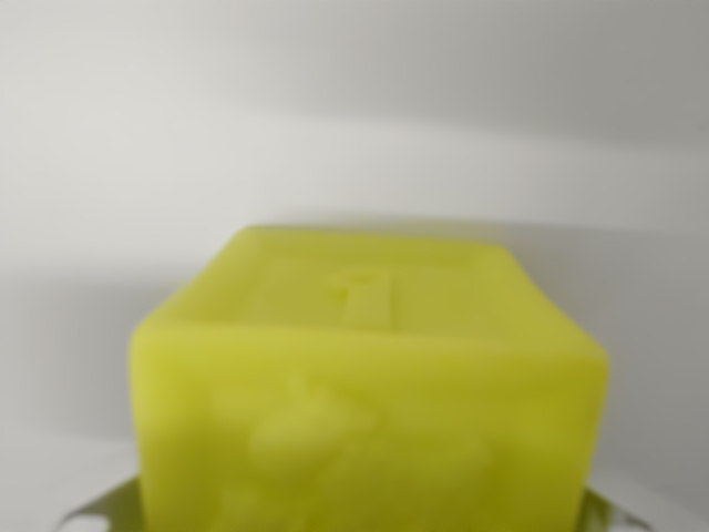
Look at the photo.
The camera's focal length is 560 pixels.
distance from camera to pixel <286, 80>?
10.5 cm
How far is it from pixel <65, 163> over to pixel <188, 191>?
2.4 cm
distance pixel <382, 141> and pixel <587, 259>
4.8 cm
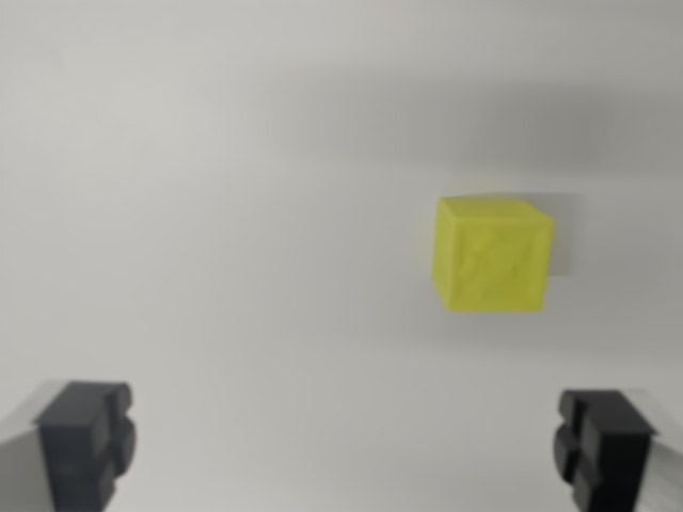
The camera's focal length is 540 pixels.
distance from camera to pixel <540, 19>?
31.0 cm
How far is it from pixel <99, 261> over to pixel <59, 147>?
7.4 cm
distance pixel <653, 266> and pixel <506, 365>
11.6 cm
